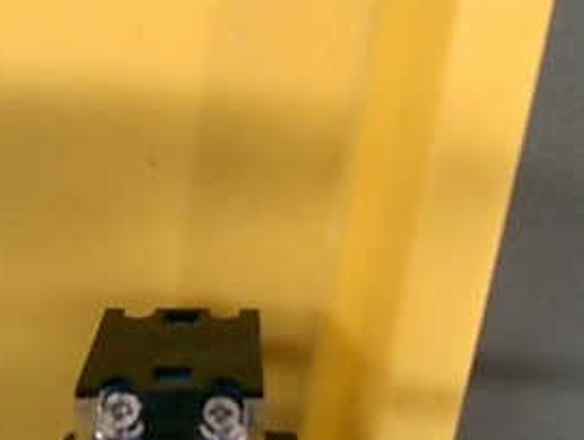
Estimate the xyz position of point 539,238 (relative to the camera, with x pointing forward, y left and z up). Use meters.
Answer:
(0.177, -0.051, -0.004)

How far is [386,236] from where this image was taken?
162mm

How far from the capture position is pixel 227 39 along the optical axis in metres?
0.161

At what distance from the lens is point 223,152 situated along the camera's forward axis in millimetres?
168

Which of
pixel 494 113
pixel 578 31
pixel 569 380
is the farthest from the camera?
pixel 569 380

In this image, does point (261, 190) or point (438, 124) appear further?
point (261, 190)

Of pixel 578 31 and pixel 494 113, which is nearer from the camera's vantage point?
pixel 494 113

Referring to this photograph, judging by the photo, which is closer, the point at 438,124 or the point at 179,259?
the point at 438,124

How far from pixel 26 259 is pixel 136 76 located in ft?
0.152

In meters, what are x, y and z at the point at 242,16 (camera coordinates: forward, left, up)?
(0.160, 0.010, 0.039)

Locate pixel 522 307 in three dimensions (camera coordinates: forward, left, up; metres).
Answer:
(0.182, -0.049, -0.018)

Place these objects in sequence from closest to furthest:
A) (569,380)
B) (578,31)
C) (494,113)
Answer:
(494,113), (578,31), (569,380)

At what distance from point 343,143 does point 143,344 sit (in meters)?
0.058

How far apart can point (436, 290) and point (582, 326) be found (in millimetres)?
47

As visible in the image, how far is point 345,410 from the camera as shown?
17.4 centimetres

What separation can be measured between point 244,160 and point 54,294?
0.166 feet

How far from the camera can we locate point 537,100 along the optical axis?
16.8cm

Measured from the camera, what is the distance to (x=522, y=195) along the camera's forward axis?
0.572ft

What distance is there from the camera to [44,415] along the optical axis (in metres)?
0.186

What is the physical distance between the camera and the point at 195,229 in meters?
0.173

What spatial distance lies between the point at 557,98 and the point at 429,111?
0.035 m

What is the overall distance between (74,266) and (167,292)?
0.020 metres

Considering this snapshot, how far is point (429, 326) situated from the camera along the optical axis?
15.7 cm
